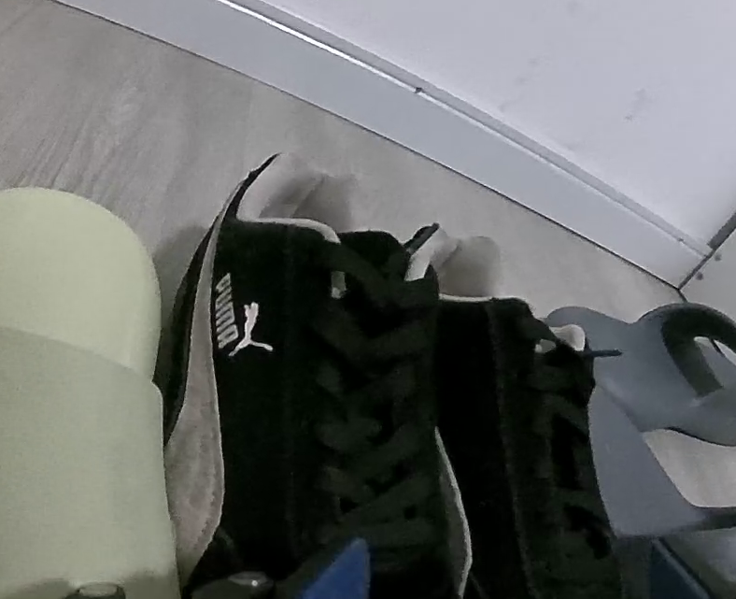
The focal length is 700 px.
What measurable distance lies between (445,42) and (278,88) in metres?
0.146

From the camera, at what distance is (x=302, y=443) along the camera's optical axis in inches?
7.12

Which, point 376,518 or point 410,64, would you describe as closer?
point 376,518

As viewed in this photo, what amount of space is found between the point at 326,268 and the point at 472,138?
1.481 ft

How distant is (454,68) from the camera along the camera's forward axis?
1.943 ft

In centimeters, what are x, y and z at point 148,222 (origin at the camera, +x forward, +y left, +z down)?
(34.3, 11.1, -3.9)

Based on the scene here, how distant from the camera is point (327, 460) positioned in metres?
0.180

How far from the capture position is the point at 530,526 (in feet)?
0.649

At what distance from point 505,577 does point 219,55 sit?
1.550ft

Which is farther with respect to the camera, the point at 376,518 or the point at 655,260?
the point at 655,260

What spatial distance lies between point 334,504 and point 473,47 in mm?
498

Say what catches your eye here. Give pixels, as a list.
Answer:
- grey slide (696, 374)

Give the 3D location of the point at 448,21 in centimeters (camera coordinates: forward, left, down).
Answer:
(56.4, -6.0, -23.6)

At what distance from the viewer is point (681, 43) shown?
1.957 feet

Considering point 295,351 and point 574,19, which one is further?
point 574,19

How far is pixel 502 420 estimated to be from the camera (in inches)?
8.43

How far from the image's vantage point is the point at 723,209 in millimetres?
728

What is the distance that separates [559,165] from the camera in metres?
0.652
